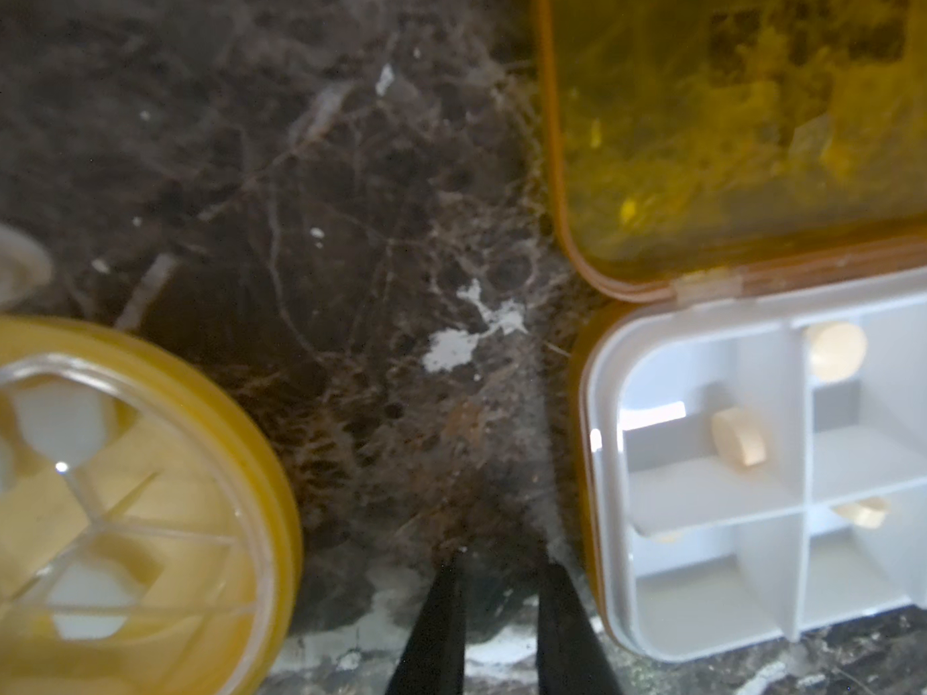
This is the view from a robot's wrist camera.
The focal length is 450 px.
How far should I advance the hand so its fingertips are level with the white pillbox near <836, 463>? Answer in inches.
The white pillbox near <836, 463>: 0.2 inches.
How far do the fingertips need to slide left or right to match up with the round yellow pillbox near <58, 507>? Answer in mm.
Approximately 75 millimeters to the left.
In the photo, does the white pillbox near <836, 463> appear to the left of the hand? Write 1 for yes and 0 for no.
0
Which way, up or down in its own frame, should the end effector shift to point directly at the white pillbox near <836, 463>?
You'd move up.
